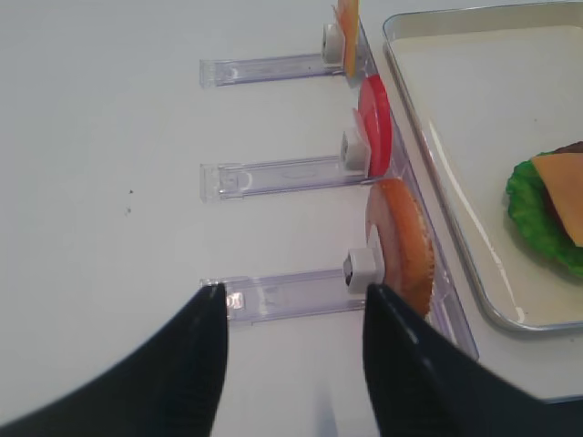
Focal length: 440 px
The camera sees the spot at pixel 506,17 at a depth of 20.0 inches.
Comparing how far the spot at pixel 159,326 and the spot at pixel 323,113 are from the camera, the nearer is the spot at pixel 159,326.
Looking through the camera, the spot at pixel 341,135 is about 17.0 inches away.
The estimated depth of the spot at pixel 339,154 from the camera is 16.4 inches.
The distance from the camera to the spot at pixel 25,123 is 17.7 inches.
